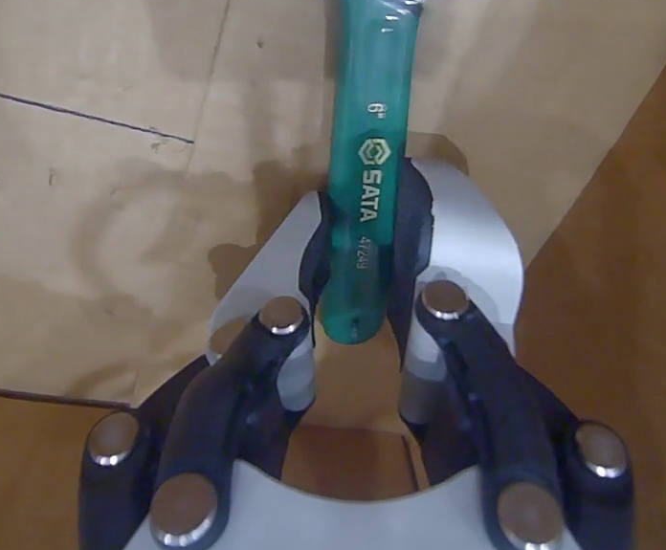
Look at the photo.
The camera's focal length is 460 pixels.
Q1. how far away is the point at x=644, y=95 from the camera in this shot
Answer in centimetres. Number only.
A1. 11.7

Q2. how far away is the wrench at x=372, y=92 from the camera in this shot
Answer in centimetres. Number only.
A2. 10.4

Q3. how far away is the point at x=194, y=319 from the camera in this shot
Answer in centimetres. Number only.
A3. 15.0

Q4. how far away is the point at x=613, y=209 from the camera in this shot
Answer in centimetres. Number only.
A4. 12.5

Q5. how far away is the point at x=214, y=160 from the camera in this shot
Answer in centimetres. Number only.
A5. 12.1

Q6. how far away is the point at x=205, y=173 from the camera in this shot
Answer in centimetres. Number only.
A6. 12.3

